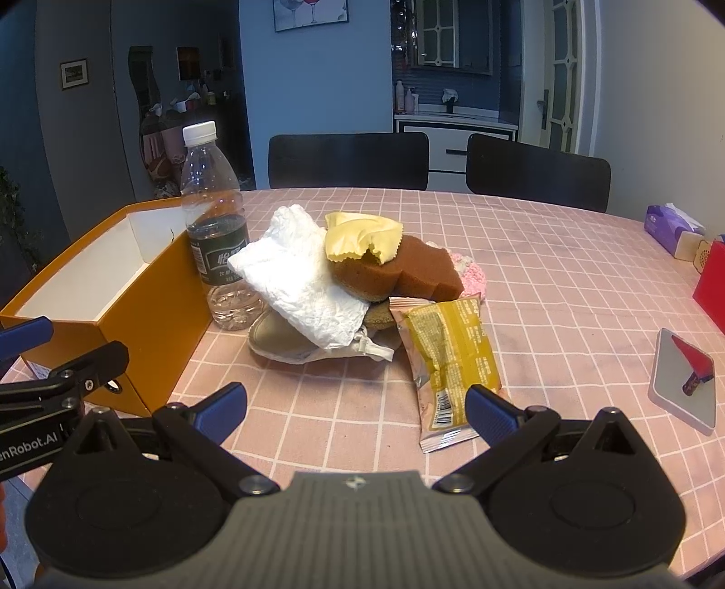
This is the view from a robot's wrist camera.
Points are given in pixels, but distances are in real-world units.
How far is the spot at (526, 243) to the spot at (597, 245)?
Just about 184 millimetres.
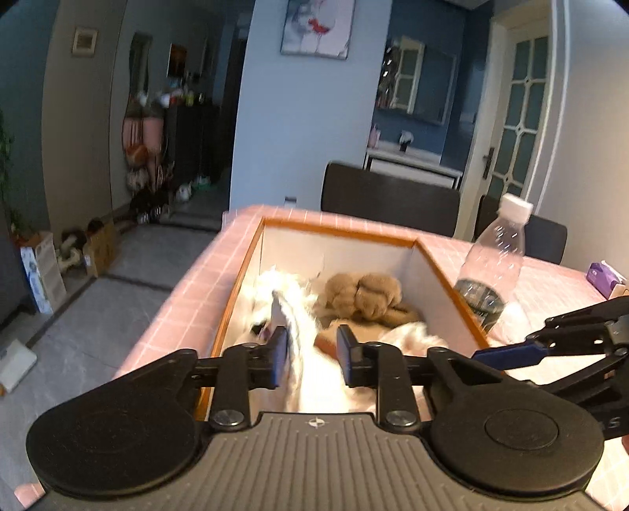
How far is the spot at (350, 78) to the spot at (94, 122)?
Just about 2080 millimetres.
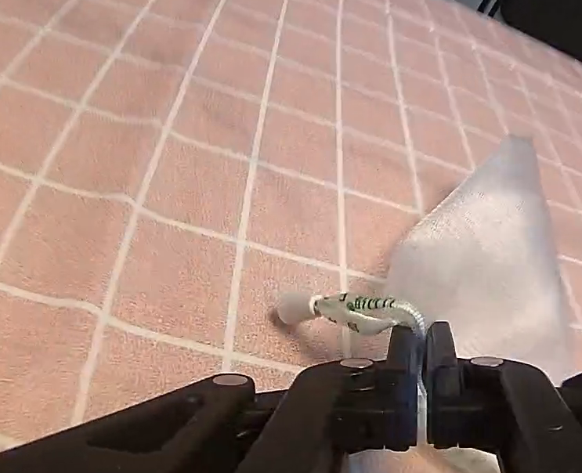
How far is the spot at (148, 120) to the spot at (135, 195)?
Just about 46 millimetres.
